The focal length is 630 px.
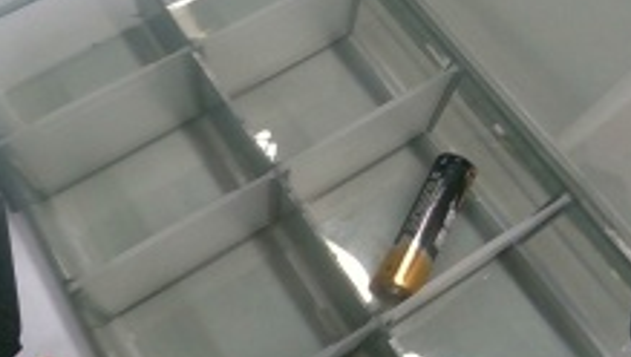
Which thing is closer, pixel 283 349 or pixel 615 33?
pixel 283 349

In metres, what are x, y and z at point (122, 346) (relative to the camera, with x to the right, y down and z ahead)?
(-0.060, 0.052, 0.189)

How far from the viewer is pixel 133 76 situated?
0.593 ft

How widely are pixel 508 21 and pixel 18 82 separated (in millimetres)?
184

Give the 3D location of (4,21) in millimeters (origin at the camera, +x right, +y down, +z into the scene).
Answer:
(-100, -50, 193)

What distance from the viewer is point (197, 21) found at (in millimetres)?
237

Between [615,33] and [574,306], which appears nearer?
[574,306]

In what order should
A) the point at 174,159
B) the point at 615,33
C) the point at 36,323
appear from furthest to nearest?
the point at 615,33 → the point at 174,159 → the point at 36,323

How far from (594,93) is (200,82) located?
0.142 m

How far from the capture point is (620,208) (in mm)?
218

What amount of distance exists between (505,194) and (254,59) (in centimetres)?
9.6

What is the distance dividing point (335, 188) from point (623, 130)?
105 millimetres

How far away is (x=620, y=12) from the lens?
250mm

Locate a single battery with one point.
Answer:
[424,226]

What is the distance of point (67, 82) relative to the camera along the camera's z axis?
0.223m

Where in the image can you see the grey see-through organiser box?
(131, 277)

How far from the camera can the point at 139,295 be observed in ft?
0.616

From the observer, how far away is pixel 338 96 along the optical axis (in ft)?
0.750

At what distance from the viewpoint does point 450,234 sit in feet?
0.688
